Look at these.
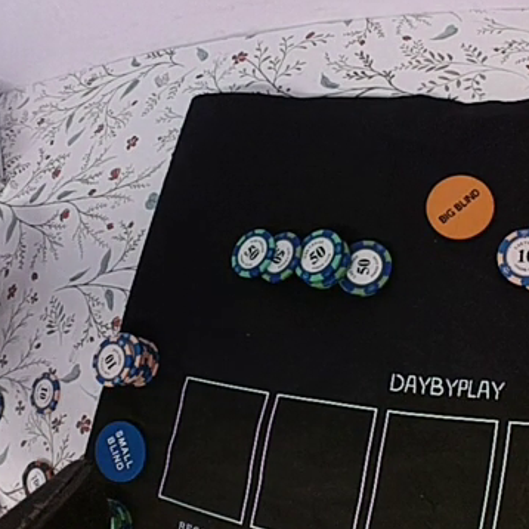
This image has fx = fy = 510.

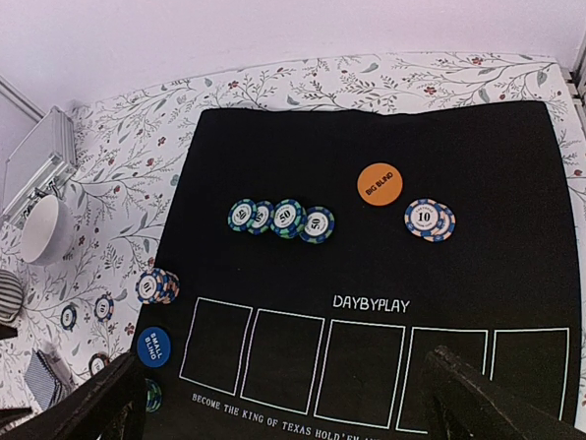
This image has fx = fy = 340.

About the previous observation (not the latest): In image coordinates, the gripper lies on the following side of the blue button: right.
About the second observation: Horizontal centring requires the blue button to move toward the right.
